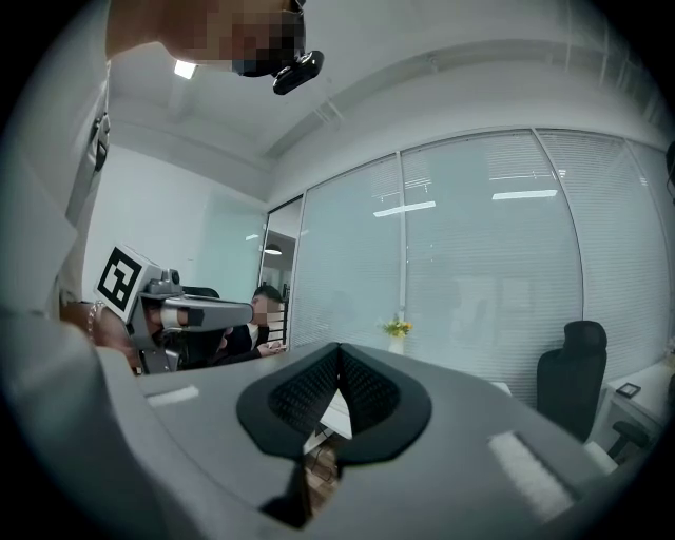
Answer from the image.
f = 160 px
Tell me the distance from the viewpoint to the surface at column 357, row 136. Use feet. Answer in JSON. Answer: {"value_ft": 4.7}
Please compute the straight-line distance between the surface at column 274, row 191 and the surface at column 360, row 264. Use feet. Answer in JSON. Answer: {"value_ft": 6.9}
Give an estimate of the distance between the surface at column 452, row 324 and the surface at column 357, row 136. Use feet. Answer in JSON. Answer: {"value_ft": 6.2}
I'm trying to figure out if the surface at column 229, row 141 or the surface at column 262, row 147 is closer to the camera. Which? Answer in JSON. Answer: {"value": "surface at column 229, row 141"}
